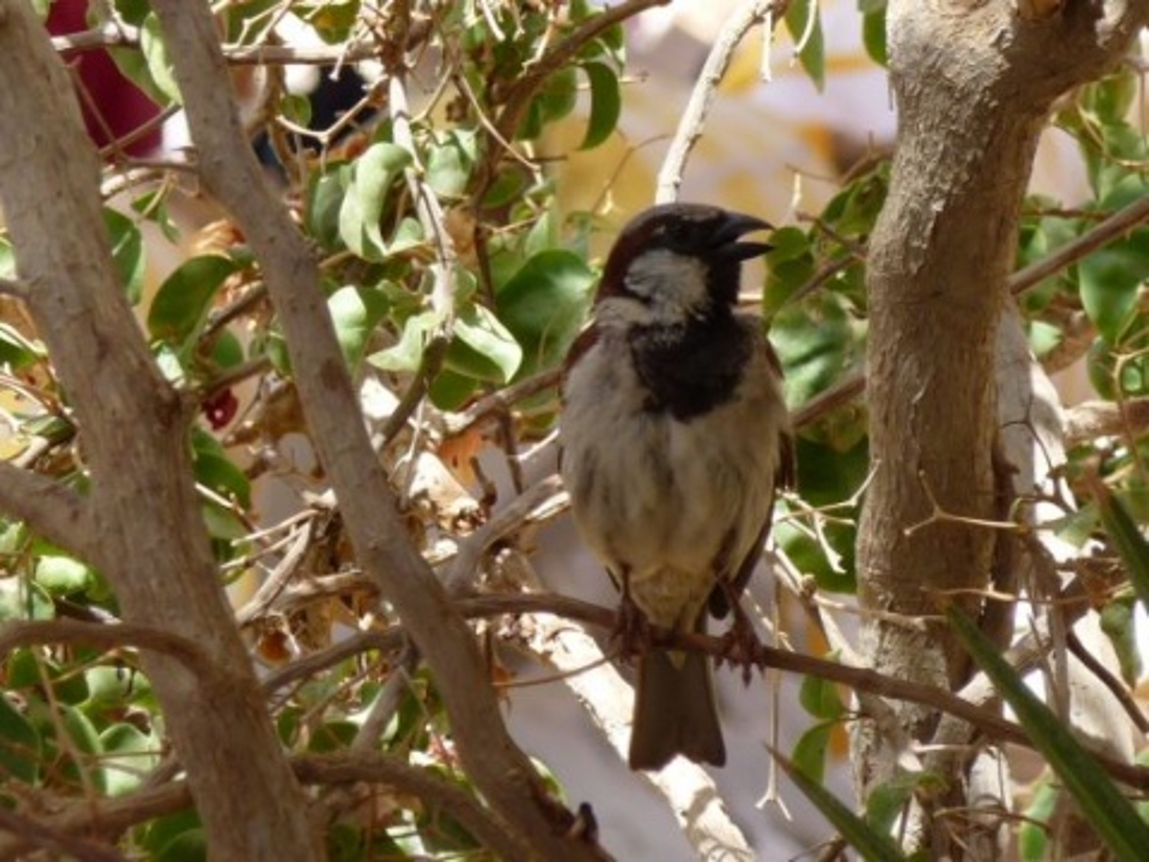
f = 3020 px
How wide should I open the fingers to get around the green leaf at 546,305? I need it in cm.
2.3

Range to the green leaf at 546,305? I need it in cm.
77.0

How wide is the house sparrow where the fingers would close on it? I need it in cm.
5.7

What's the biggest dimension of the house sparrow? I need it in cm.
14.2

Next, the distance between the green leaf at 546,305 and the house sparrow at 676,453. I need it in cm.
5.3

